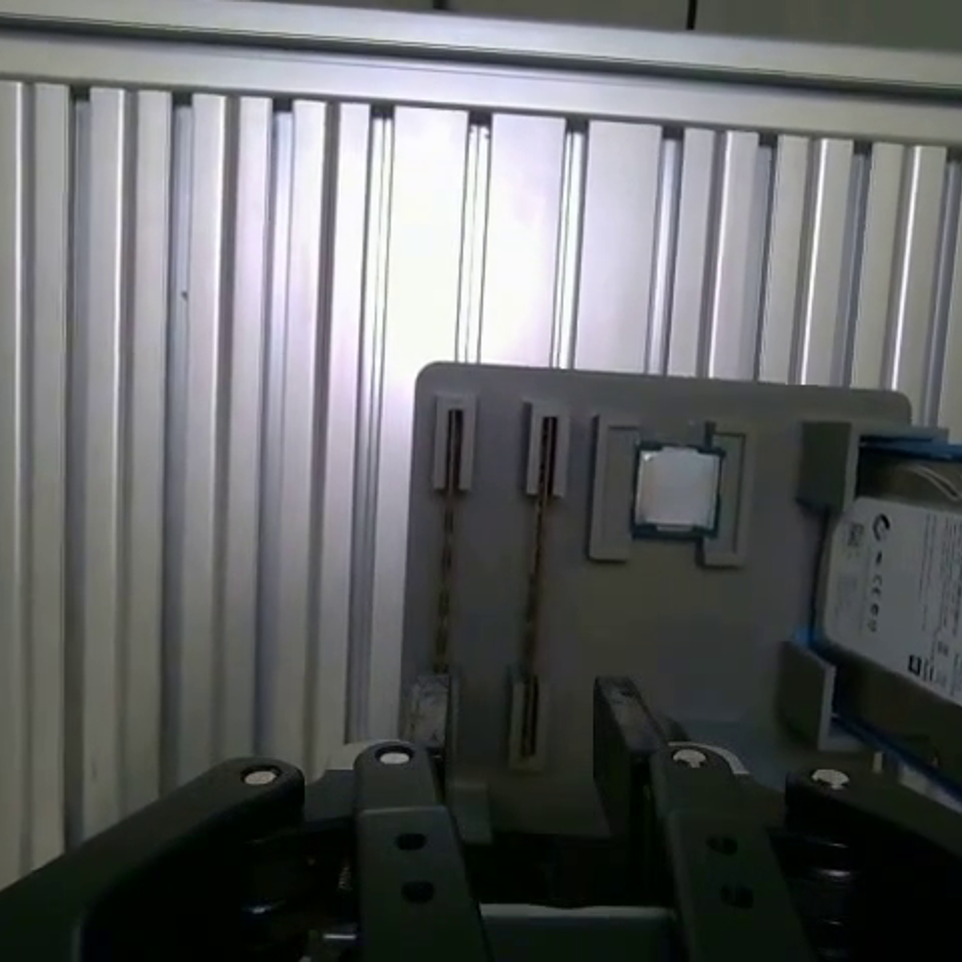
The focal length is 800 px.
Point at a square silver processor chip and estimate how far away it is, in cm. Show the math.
Location: (676, 490)
Endpoints: (674, 531), (680, 447)
Size in pixels = √((680 − 674)² + (531 − 447)²) = 84 px
Physical size ≈ 3.3 cm
Distance from the camera = focal length × physical size / size in pixels = 800 × 3.3 / 84 = 31.4 cm
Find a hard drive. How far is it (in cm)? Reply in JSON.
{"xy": [960, 610], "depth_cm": 24.2}
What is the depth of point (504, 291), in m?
0.322
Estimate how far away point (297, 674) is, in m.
0.334
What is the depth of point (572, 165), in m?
0.319
